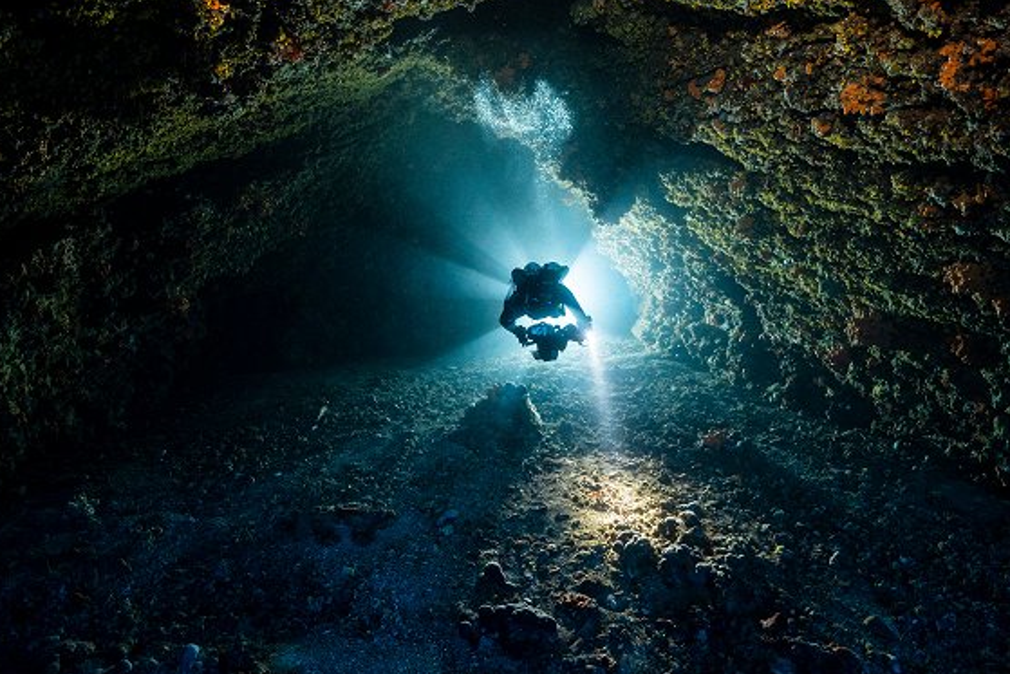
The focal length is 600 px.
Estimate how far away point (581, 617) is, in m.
3.51
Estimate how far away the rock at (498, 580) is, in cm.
371.9
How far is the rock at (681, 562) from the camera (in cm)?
370.6
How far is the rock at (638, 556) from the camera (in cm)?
382.6
